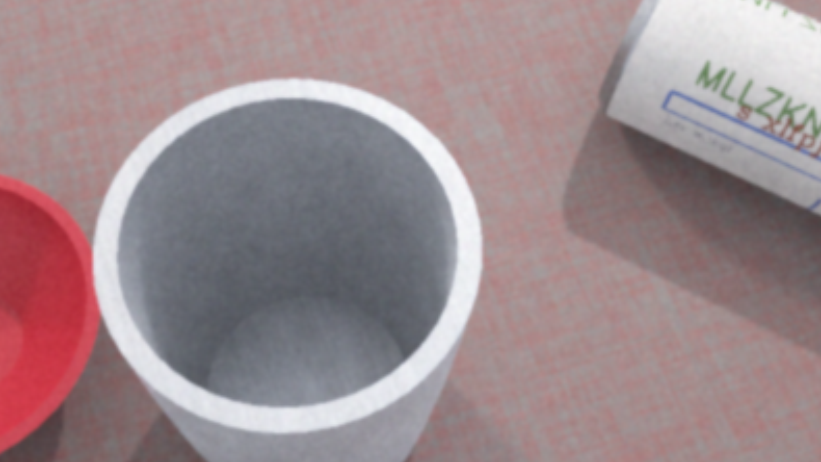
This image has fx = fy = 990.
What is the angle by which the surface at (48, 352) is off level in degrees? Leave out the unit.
40
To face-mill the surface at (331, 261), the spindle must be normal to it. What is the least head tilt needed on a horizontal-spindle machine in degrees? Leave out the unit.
3
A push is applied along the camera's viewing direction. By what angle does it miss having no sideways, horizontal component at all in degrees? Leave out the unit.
26
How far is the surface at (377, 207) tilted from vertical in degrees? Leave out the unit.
2
